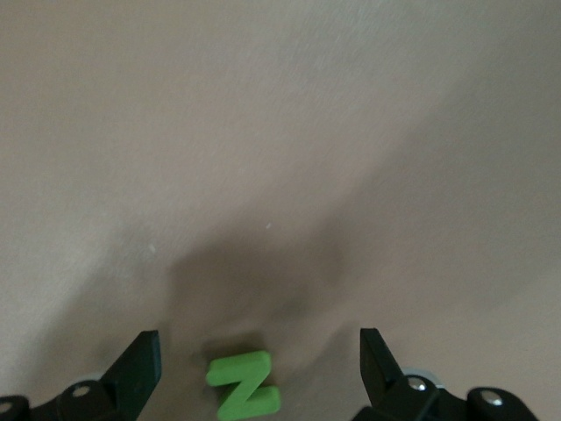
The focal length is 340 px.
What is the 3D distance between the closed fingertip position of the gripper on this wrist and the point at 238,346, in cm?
1.6

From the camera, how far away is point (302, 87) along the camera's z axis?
0.492ft

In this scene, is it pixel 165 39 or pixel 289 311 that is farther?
pixel 289 311

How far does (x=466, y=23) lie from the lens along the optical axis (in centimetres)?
14.5

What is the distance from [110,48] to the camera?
14.7 centimetres

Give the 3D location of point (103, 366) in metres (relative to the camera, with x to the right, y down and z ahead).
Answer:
(-0.092, 0.080, 0.174)

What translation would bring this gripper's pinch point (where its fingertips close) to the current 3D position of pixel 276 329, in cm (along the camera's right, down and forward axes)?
(0.8, -0.1, 0.6)

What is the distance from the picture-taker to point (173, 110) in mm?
152

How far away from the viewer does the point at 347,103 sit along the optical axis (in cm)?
15.1

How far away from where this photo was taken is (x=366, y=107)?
15.1 cm

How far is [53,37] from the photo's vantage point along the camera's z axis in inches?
5.78

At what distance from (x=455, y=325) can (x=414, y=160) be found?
0.09m

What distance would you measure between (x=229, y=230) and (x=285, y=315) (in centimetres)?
5.1

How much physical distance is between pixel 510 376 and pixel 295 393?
11.1cm

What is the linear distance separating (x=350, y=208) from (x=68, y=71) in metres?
0.14

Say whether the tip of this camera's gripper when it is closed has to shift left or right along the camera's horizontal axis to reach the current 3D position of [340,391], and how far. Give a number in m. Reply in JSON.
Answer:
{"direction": "right", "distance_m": 0.041}

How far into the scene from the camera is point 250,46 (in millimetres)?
147

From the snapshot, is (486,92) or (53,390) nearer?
(486,92)

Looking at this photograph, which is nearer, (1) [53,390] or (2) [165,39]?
(2) [165,39]

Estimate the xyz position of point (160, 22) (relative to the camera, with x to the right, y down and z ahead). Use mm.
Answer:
(-53, -82, 146)

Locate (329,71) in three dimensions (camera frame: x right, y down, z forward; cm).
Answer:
(2.0, -6.2, 14.9)

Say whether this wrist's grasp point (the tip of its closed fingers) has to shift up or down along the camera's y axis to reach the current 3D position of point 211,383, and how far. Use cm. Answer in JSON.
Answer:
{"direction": "down", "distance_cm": 2.5}

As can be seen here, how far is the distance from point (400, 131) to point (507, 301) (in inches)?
3.96

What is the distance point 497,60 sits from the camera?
14.7cm
